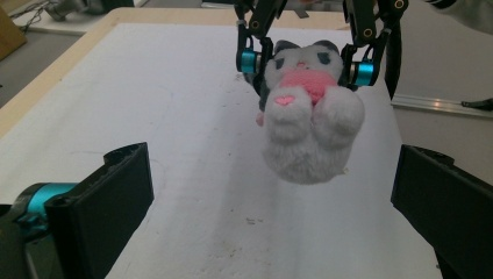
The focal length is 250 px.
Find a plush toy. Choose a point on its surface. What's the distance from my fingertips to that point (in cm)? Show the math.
Where the fingertips would meet: pixel (268, 156), depth ≈ 11.4 cm
Plush toy: pixel (312, 116), depth ≈ 11.7 cm
Forward = object depth - fingertip depth = 11.7 - 11.4 = 0.3 cm
Right of the fingertips ≈ 2.1 cm
Down from the fingertips ≈ -1.8 cm
Total distance = √(forward² + right² + down²) = √(0.3² + 2.1² + (-1.8)²) = 2.8 cm
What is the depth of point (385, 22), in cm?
15.9
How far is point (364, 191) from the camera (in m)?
0.26
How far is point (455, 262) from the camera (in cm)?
6.8
